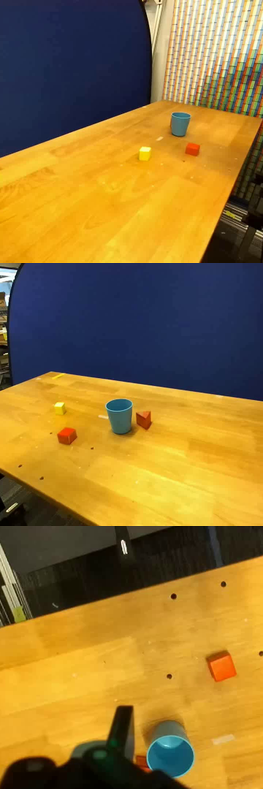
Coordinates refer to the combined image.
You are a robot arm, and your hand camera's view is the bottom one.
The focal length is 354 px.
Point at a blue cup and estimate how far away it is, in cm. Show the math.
Location: (172, 756)
Edge pixels: (149, 745), (194, 752)
Span in the image = √((194 - 149)² + (752 - 745)²) = 46 px
Real span ≈ 8.1 cm
Depth = focal length · real span / span in the image = 354 · 8.1 / 46 = 62.3 cm
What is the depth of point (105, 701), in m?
0.62
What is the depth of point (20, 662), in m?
0.60
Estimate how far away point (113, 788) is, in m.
0.10
